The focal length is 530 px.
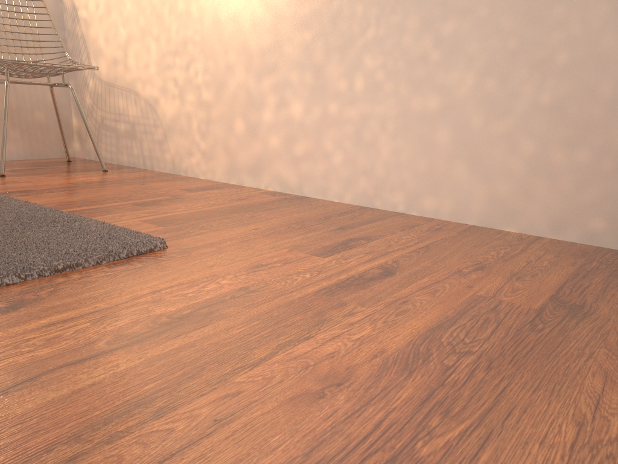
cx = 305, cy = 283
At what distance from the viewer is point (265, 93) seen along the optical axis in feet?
7.09

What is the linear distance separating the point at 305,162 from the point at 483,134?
2.33ft

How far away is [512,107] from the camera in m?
1.63

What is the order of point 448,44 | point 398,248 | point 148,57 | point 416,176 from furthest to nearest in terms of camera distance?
point 148,57, point 416,176, point 448,44, point 398,248

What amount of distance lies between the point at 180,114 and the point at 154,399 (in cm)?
208

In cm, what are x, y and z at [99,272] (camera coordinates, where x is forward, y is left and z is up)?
(111, 43, 2)

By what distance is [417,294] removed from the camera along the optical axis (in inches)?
42.6

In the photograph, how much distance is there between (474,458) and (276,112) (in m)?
1.83

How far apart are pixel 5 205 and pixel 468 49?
4.92 ft

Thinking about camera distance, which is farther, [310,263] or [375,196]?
[375,196]

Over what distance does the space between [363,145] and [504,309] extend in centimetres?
109

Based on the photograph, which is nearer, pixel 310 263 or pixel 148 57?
pixel 310 263

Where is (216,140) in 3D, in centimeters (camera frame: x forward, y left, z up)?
(238, 40, 64)

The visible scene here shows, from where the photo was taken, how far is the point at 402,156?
1.87m

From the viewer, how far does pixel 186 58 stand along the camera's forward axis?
93.5 inches

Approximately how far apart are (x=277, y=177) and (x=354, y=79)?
0.51m

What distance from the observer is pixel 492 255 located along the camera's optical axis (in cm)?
141

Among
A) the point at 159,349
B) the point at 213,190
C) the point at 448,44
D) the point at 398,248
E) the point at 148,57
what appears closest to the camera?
the point at 159,349

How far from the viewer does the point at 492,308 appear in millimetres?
1026

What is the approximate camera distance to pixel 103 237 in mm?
1297

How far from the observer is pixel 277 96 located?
2.13m

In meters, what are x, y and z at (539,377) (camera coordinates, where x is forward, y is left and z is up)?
(0.77, -0.34, -0.13)

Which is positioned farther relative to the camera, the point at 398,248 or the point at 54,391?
the point at 398,248
